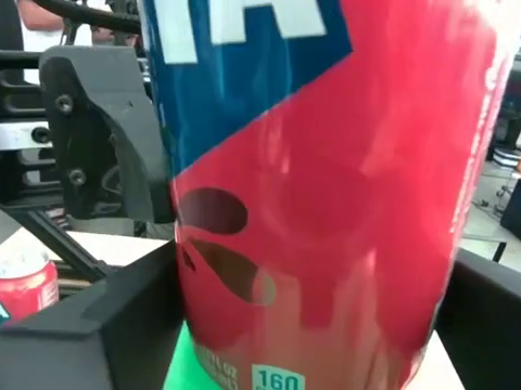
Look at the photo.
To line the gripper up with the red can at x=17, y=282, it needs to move 263 mm to the left.
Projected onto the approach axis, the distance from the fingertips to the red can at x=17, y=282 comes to 190 mm.
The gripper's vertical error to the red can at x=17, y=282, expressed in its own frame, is 145 mm down.
